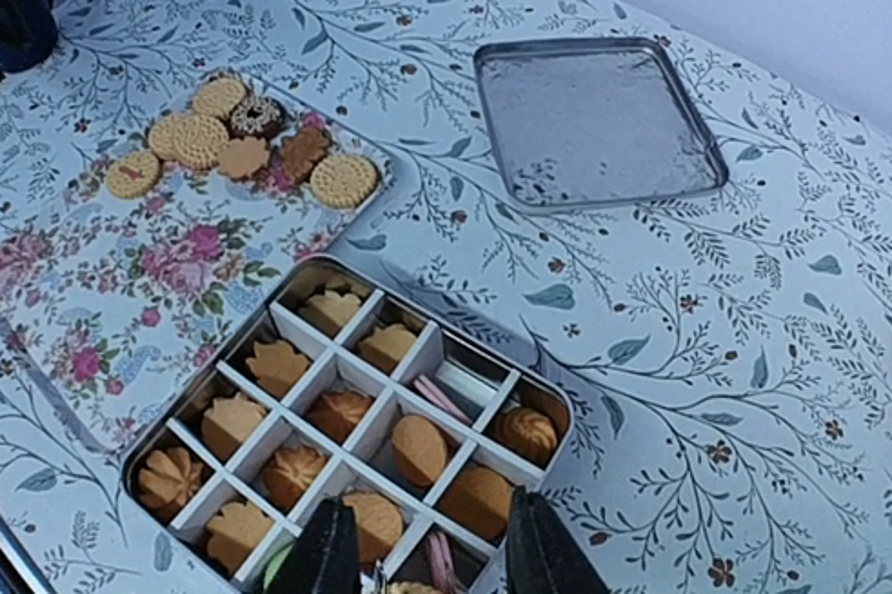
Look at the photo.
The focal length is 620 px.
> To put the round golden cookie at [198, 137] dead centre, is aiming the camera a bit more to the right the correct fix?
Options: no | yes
no
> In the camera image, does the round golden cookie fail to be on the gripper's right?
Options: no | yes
yes
